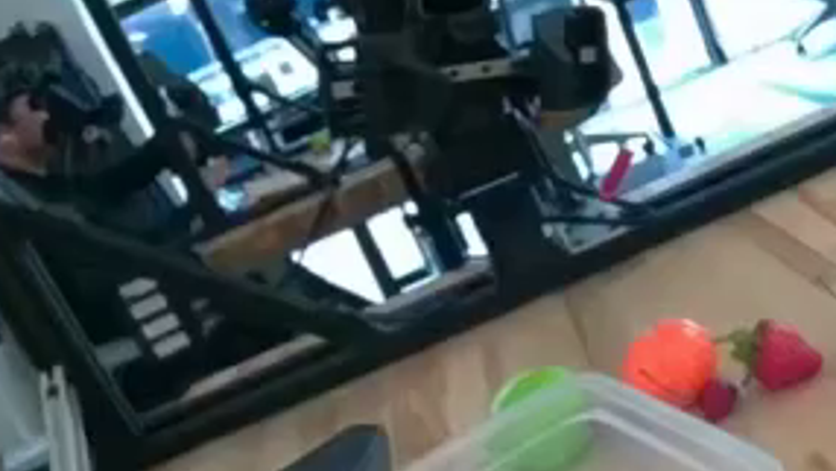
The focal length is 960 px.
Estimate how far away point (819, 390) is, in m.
0.464
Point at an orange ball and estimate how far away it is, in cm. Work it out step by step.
Position in the image: (670, 364)
Endpoints: (636, 340), (712, 378)
Size in pixels = sqrt((712 - 636)^2 + (378 - 340)^2) = 85 px
Actual size ≈ 4.5 cm
Distance from the camera = focal length * actual size / size in pixels = 960 * 4.5 / 85 = 50.8 cm
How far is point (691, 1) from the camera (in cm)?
393.8
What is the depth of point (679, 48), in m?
4.016
